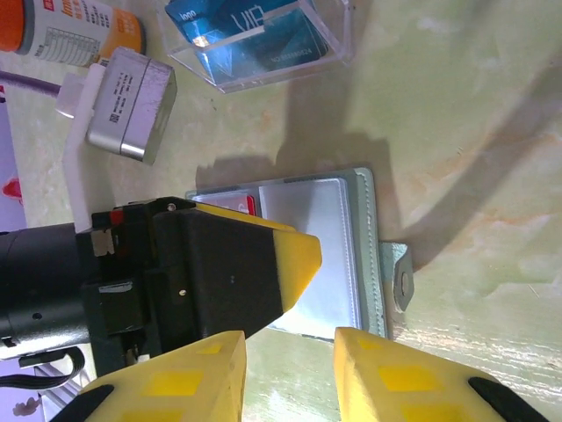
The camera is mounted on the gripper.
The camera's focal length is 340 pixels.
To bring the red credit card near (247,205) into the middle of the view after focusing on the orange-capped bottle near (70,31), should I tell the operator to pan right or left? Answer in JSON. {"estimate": "right"}
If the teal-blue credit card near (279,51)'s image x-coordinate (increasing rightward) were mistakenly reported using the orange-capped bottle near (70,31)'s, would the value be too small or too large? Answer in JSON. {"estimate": "too small"}
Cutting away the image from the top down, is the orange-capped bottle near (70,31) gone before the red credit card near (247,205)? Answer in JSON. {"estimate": "yes"}
